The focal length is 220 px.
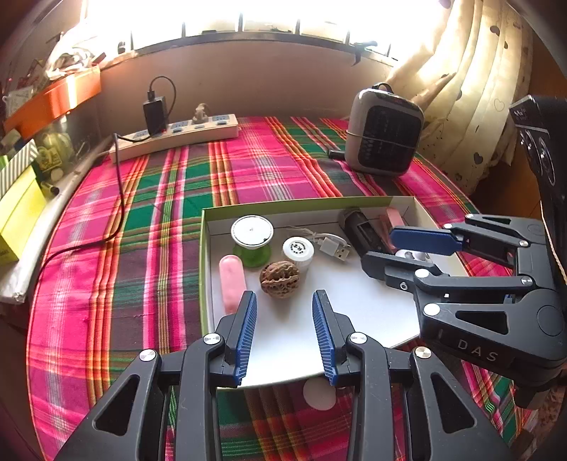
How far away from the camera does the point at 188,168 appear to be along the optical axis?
287 mm

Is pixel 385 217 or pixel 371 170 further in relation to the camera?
pixel 371 170

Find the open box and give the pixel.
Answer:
(208,270)

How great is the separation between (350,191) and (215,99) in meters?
0.42

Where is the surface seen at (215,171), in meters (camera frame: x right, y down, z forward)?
(-0.095, -0.097, 0.282)

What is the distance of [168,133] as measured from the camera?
0.32 meters

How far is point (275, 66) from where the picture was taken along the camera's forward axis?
0.41 meters

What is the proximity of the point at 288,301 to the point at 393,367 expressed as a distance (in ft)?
0.38

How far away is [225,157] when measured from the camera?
311 mm

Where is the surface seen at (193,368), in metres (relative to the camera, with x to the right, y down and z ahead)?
(-0.031, 0.043, 0.061)

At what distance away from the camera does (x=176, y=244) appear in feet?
0.65

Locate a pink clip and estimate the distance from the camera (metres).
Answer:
(231, 279), 0.152 metres

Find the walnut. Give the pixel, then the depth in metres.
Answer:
(280, 278), 0.158 metres

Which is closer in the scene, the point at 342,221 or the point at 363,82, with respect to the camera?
the point at 342,221

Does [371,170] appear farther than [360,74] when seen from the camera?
No

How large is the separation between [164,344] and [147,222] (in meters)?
0.14

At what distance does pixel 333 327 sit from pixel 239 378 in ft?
0.14

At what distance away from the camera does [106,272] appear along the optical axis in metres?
0.17

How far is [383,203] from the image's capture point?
22.6 centimetres

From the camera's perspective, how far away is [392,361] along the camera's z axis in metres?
0.07
